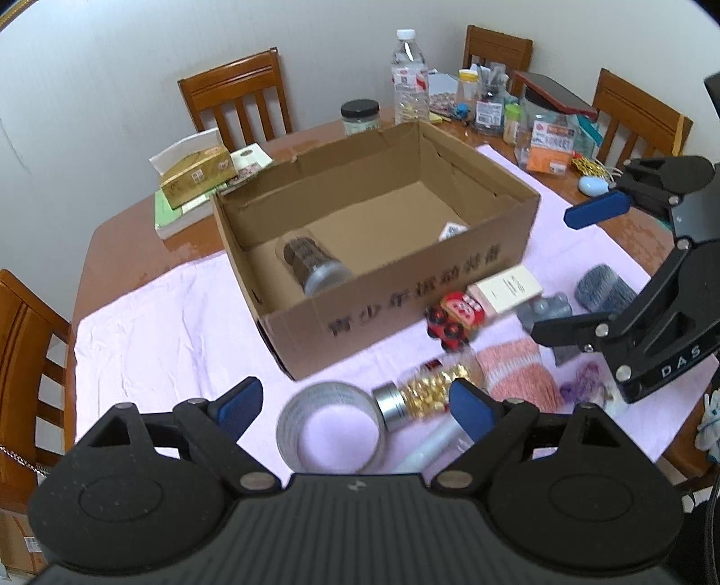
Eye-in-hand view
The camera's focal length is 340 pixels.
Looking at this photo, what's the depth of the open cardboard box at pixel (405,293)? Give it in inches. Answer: 11.3in.
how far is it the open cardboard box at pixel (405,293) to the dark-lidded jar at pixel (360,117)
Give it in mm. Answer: 404mm.
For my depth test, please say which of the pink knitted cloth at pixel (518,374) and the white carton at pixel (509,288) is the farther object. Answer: The white carton.
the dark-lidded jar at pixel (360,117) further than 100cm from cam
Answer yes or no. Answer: No.
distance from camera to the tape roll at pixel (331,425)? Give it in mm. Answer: 283mm.
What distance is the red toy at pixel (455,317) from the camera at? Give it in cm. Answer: 30.4cm.
